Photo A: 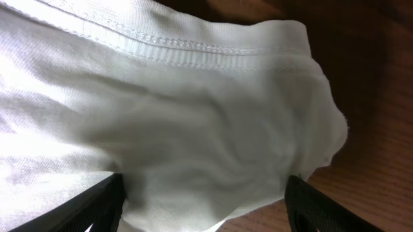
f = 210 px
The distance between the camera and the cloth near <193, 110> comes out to 95mm.
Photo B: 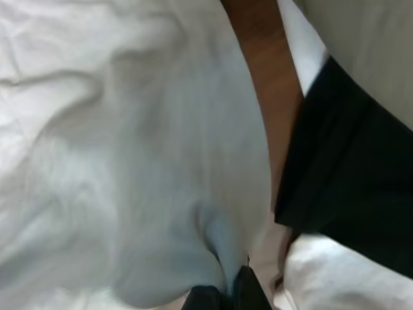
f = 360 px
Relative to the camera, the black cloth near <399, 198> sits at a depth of 190mm.
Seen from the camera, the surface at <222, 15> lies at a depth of 200mm.
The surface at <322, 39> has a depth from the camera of 190mm.
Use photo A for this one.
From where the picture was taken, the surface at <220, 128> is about 97mm away.
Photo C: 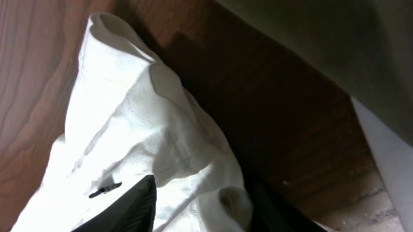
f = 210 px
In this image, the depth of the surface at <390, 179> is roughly 67mm.
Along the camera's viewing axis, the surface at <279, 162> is 87mm out.
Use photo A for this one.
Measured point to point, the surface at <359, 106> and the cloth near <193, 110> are 83mm apart.
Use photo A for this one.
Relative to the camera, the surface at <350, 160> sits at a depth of 108mm.
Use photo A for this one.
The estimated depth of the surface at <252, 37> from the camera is 91mm.
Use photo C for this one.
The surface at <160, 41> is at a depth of 100mm.
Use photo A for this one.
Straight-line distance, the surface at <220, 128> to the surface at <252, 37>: 43mm.
